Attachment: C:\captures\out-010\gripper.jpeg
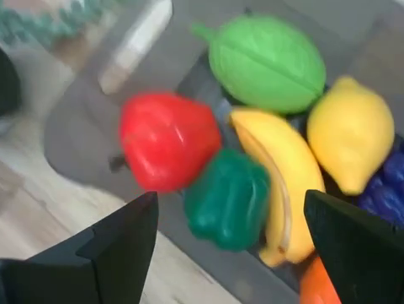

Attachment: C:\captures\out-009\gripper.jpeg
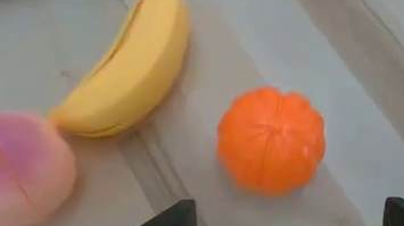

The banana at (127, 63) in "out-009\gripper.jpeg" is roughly 3 centimetres across.
